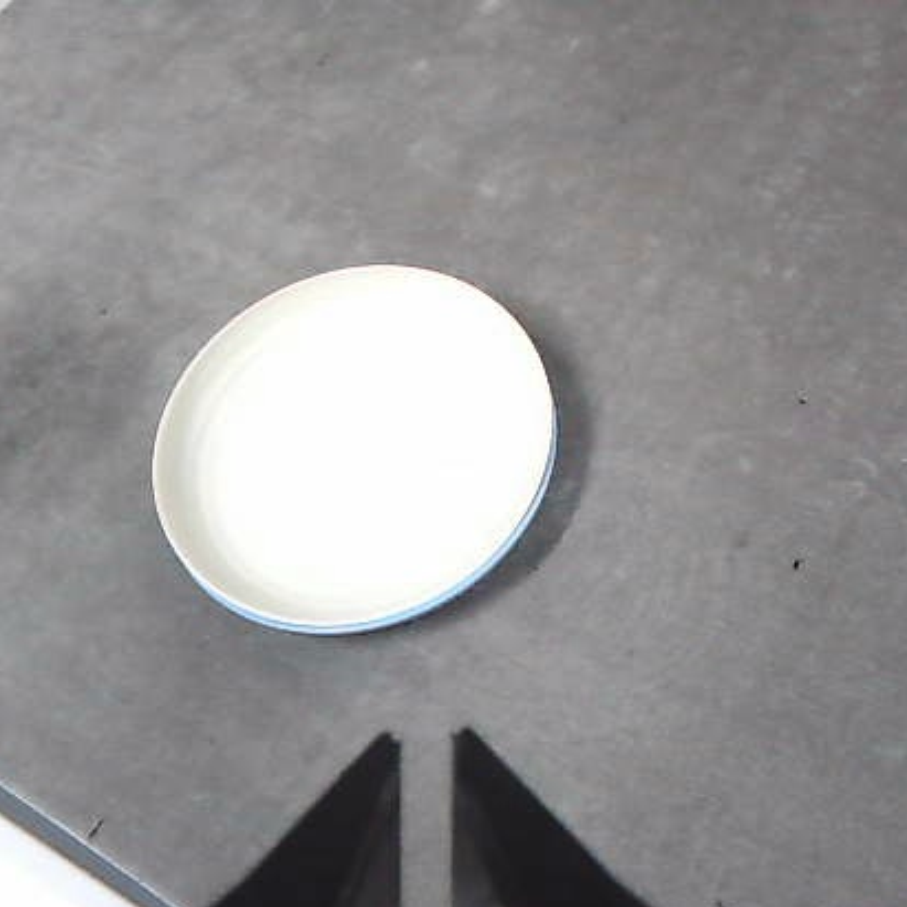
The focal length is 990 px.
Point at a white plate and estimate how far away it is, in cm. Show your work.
Pixel: (356, 440)
Endpoints: (170, 542), (539, 357)
Apparent size = sqrt((539 - 170)**2 + (542 - 357)**2) = 413 px
Actual size ~ 19.9 cm
Distance = focal length * actual size / apparent size = 990 * 19.9 / 413 = 47.7 cm
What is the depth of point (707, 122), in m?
0.58
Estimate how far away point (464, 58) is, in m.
0.66
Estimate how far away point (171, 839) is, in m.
0.43
